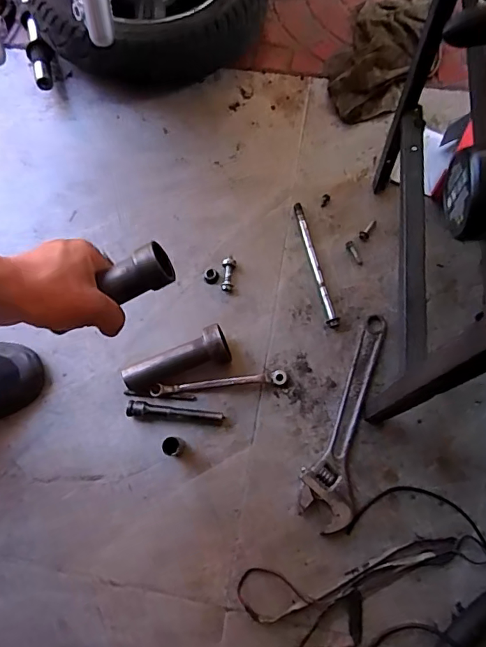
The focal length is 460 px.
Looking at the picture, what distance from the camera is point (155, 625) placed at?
568 mm

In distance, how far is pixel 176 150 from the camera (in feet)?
2.420

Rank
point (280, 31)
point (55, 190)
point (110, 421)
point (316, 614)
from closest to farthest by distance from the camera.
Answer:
point (316, 614) < point (110, 421) < point (55, 190) < point (280, 31)

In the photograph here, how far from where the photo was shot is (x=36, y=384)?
64.1 centimetres

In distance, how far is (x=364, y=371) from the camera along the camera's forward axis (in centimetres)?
62.2

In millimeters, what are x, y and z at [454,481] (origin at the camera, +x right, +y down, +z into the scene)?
(269, 201, 590)

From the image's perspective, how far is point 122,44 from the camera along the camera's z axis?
686mm

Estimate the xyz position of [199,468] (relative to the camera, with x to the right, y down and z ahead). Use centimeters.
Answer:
(-5.7, 19.2, 61.2)

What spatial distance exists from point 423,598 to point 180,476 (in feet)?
1.075

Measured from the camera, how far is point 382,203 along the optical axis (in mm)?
702

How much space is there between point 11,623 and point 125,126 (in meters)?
0.724

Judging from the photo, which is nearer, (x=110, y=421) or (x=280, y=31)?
(x=110, y=421)

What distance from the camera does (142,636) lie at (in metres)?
0.564

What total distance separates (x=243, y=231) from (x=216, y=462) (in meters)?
0.335

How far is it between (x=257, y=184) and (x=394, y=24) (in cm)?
40.0

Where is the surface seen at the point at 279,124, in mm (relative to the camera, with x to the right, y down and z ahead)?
(59, -322, 747)

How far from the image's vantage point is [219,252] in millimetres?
691

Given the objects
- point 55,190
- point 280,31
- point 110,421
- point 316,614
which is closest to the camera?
point 316,614

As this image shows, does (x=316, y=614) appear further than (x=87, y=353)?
No

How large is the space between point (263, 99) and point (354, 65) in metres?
0.151

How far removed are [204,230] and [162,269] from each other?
304 mm

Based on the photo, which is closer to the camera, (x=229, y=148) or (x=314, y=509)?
(x=314, y=509)

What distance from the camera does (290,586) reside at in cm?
56.4
